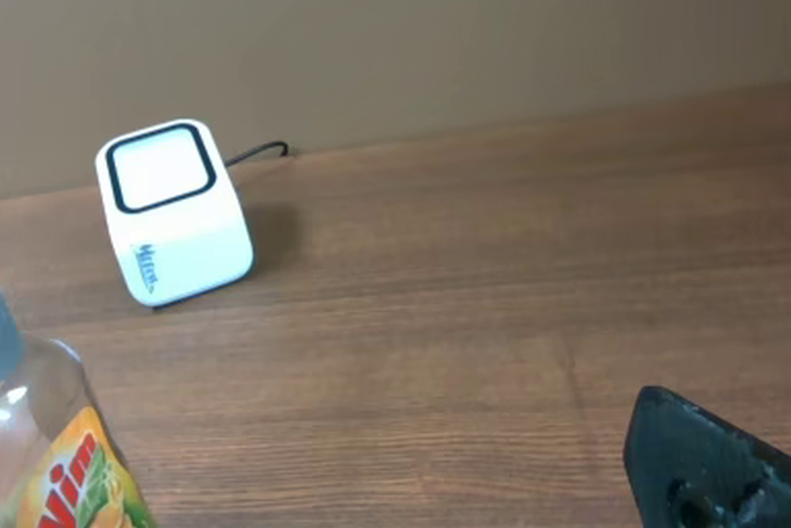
Adding atmospheric haze in post, where far objects fade toward gray, which of the bottle seen at [58, 492] or the white barcode scanner would fade more toward gray? the white barcode scanner
Starting at the middle of the photo, does the path to the white barcode scanner head towards or away from the left border? towards
Which half of the photo, right or left, would you crop off to keep the white barcode scanner? right
Does a leftward nudge carry the bottle seen at [58, 492] toward the centre or away from the centre of the image? away from the centre
